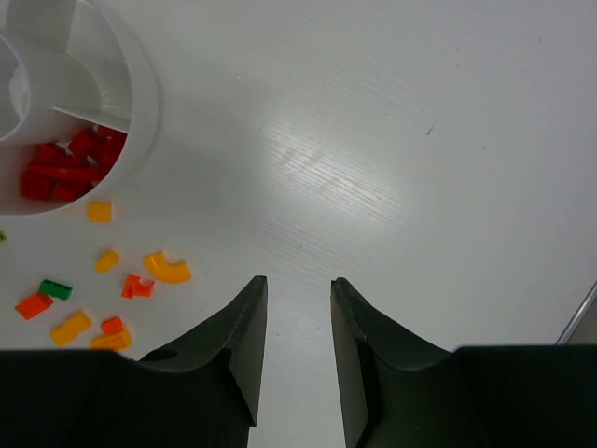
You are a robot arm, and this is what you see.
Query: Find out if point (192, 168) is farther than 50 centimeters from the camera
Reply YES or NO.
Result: NO
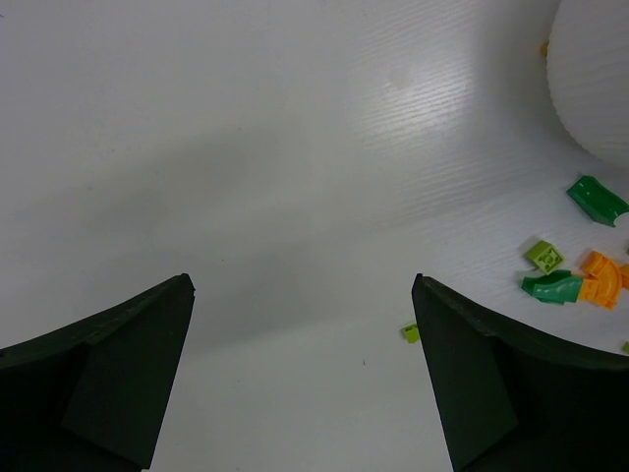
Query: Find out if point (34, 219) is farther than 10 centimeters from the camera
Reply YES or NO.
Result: YES
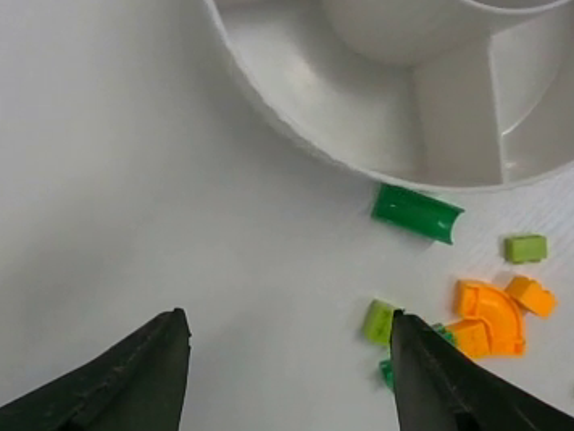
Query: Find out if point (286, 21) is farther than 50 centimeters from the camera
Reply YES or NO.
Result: NO
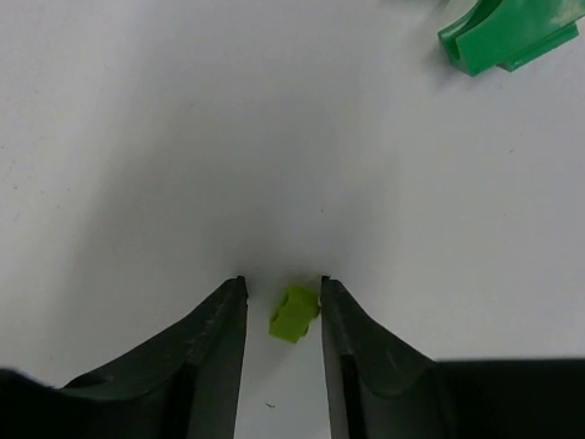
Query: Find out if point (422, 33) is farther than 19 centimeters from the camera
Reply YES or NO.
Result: NO
